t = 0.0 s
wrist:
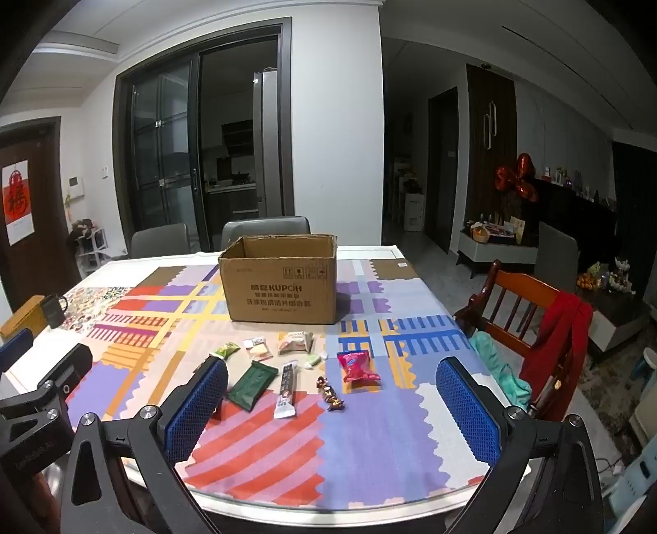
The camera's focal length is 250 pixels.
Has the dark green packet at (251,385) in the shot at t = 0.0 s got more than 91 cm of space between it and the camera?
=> no
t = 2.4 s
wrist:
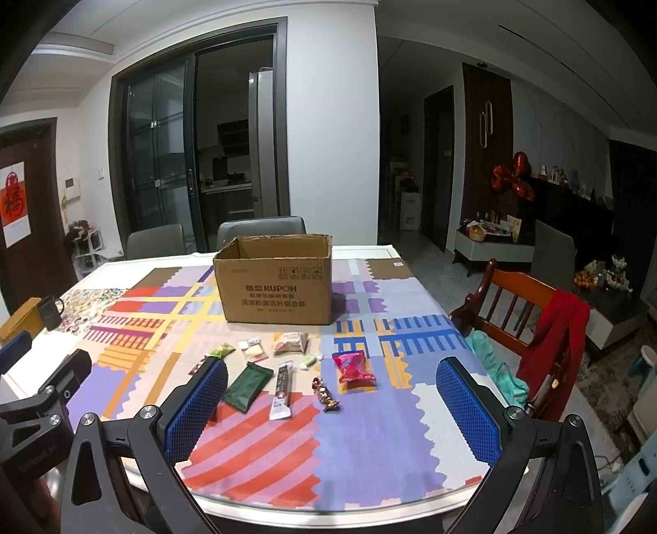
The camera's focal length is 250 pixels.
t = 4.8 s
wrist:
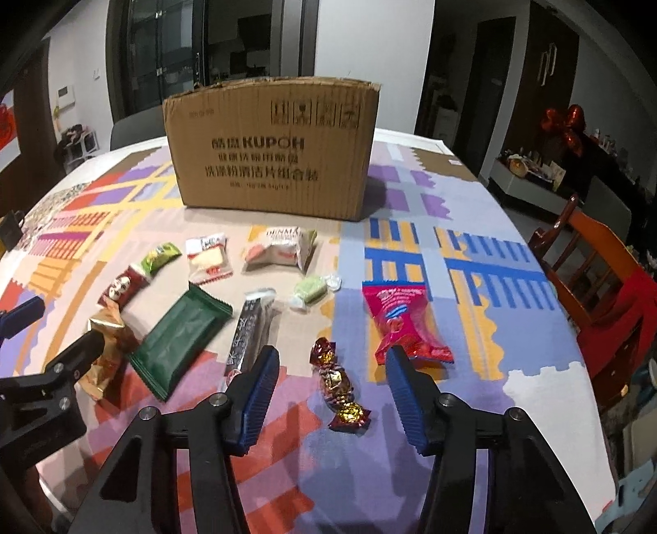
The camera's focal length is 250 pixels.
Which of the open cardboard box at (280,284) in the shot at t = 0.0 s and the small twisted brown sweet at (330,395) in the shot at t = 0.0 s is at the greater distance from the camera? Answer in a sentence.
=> That would be the open cardboard box.
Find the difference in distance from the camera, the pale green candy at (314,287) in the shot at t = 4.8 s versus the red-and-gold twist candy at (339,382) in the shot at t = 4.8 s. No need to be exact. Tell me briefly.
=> About 6 cm further away.
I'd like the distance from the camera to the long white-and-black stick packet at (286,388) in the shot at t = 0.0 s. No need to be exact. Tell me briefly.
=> Close to 36 cm.
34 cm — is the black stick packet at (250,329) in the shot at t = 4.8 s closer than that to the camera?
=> yes
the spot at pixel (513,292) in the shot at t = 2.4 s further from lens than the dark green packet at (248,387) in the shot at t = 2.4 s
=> yes
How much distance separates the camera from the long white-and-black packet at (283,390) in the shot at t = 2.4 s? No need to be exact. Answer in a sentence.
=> I'd estimate 36 cm.
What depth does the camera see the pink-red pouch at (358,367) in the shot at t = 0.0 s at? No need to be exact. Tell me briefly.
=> 38 cm or so.
